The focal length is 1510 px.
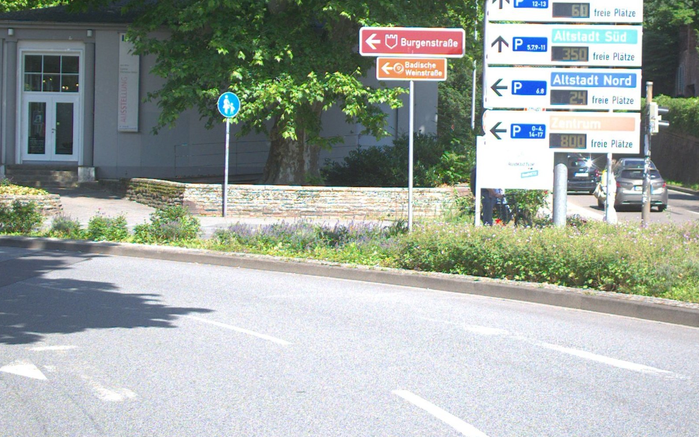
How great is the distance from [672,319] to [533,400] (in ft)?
18.3

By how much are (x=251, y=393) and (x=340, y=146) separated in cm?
3161

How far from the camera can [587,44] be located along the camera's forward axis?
20.7 metres

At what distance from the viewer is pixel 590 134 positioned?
824 inches

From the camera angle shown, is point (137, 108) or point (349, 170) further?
point (137, 108)

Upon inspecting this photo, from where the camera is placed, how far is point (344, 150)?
4833cm

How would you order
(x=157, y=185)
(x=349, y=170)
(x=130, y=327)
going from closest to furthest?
(x=130, y=327)
(x=157, y=185)
(x=349, y=170)

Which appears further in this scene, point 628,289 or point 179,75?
point 179,75

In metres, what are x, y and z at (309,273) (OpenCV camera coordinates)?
(-0.56, 0.77, 21.26)

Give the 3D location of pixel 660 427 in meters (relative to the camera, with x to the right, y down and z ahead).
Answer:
(1.85, 1.23, 9.06)

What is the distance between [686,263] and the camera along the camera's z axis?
1708 cm

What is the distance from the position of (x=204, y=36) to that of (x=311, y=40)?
698 cm

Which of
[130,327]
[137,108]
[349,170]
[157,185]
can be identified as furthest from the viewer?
[137,108]

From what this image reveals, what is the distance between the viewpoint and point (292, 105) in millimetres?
39881

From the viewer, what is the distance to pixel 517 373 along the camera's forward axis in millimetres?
11451

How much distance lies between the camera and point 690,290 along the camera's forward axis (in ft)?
53.6

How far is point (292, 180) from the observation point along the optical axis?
142 ft

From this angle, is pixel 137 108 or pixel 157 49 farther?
pixel 137 108

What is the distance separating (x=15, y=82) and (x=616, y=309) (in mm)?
34889

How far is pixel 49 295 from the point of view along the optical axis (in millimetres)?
18174

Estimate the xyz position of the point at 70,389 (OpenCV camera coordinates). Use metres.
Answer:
(-1.94, 1.18, 10.56)

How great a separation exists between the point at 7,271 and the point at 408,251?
5.69 metres

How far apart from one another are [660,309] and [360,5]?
79.4ft
